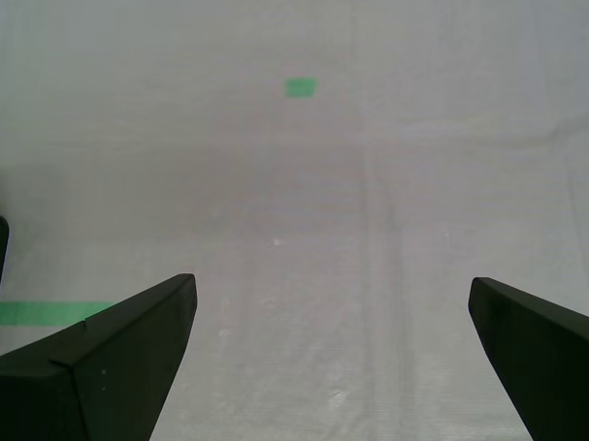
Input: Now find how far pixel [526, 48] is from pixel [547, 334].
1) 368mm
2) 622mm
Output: 1
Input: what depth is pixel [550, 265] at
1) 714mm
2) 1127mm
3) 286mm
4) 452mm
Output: 3
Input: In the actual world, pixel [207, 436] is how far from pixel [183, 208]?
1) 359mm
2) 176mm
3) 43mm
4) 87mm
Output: 2
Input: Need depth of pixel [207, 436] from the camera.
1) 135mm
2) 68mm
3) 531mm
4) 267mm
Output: 4
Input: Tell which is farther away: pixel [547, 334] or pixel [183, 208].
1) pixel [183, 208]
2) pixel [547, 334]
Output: 1
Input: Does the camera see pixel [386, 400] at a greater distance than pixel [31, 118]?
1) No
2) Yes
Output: 1
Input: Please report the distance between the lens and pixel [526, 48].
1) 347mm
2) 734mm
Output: 1
